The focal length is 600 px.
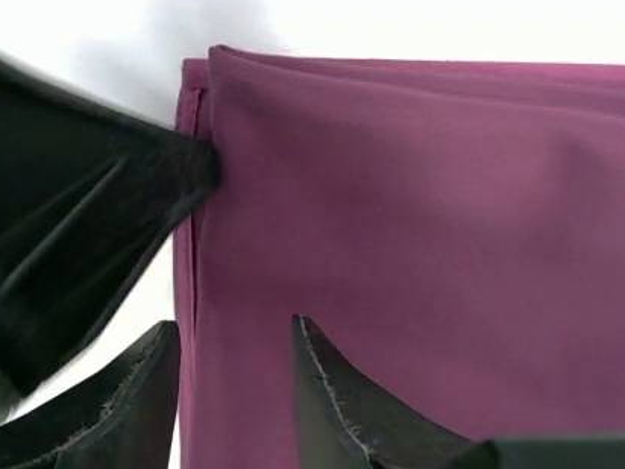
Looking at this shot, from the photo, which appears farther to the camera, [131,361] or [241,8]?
[241,8]

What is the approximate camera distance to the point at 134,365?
10.7cm

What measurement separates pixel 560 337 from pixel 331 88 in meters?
0.086

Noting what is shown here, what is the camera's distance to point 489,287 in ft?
0.517

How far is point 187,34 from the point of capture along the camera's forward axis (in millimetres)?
175

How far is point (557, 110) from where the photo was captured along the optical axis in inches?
5.81

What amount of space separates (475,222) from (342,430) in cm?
8.8

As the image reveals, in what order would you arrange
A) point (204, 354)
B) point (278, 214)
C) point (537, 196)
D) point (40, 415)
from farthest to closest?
point (204, 354) > point (278, 214) > point (537, 196) > point (40, 415)

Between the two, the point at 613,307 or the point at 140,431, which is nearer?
the point at 140,431

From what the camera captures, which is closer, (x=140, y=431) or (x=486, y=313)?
(x=140, y=431)

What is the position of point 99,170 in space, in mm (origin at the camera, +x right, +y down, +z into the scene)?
(-44, -13, 120)

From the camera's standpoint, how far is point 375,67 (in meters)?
0.159

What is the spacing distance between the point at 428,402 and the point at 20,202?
121 mm

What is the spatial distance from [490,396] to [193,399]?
0.097 meters

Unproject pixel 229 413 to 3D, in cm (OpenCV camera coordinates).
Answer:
(-2.8, 6.1, 19.9)

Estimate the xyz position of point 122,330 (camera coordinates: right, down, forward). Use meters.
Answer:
(-0.068, 0.034, 0.209)

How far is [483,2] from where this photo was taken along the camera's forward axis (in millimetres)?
153

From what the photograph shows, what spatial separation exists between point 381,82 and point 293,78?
23mm

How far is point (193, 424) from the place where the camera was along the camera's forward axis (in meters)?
0.205

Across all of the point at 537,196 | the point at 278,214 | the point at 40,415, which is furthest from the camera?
the point at 278,214

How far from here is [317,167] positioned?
16.4 centimetres

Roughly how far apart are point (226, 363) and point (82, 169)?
0.322 ft

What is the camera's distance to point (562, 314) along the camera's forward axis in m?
0.155
